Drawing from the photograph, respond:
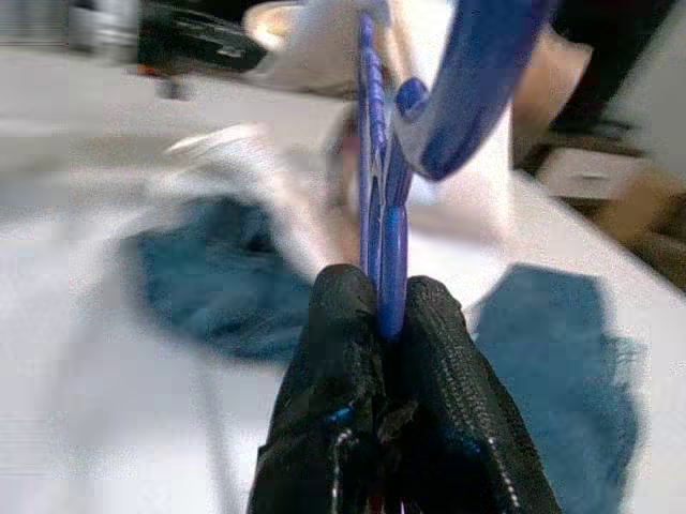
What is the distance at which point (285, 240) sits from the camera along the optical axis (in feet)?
0.79

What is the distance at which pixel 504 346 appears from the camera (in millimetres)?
280

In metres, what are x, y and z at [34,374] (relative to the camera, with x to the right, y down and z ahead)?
(-0.142, 0.055, 0.198)

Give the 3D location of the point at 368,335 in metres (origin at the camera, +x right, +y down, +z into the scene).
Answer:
(0.003, 0.013, 0.068)

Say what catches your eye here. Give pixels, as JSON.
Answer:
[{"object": "blue plastic hanger", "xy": [460, 76]}]

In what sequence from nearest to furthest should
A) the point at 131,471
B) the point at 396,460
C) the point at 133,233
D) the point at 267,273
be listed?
1. the point at 396,460
2. the point at 131,471
3. the point at 267,273
4. the point at 133,233

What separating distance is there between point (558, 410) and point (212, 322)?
19.6cm

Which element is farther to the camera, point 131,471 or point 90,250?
point 90,250

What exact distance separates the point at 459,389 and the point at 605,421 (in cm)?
24.2

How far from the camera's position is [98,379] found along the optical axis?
206mm

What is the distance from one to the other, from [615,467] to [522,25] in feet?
0.93

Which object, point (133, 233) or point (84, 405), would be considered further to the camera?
point (133, 233)

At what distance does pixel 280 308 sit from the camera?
229 mm

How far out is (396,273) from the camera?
7.4 cm

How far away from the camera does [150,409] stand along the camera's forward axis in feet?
0.67

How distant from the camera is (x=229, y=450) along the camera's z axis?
7.86 inches

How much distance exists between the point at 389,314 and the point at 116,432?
0.17m

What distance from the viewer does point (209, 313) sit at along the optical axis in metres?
0.22
